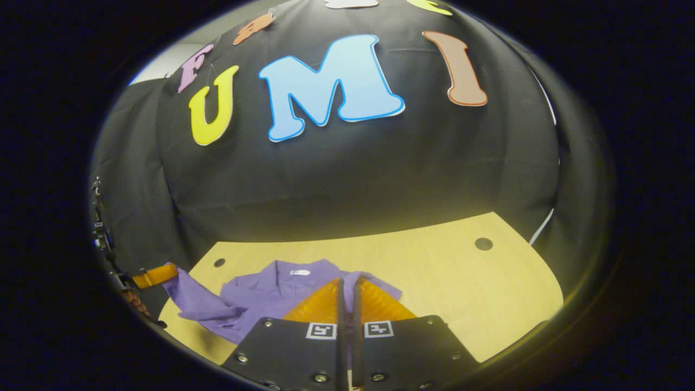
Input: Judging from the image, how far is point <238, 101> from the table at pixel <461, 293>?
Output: Best guess: 78.7 cm.
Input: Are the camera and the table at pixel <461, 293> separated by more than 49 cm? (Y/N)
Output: N.
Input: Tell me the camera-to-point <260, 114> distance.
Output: Somewhere near 37.8 cm.
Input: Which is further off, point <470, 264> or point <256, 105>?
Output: Point <256, 105>.
